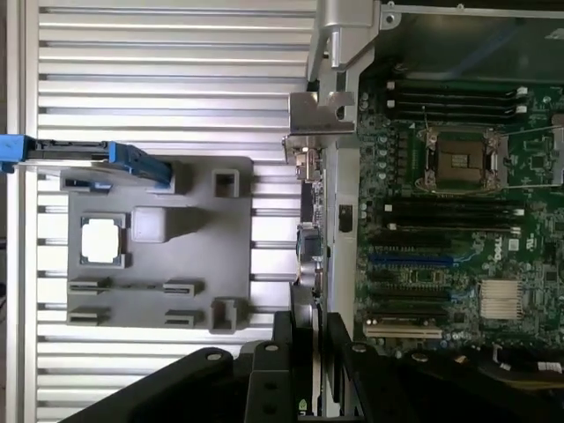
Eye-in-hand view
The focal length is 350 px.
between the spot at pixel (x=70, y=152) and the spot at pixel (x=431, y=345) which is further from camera The spot at pixel (x=431, y=345).
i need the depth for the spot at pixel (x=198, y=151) 419 mm.
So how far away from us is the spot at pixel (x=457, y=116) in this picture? 392 mm.
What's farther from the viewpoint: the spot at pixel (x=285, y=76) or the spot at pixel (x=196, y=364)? The spot at pixel (x=285, y=76).
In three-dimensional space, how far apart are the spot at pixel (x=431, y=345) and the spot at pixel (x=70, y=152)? 409 mm.
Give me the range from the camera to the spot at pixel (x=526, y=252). 395 mm.
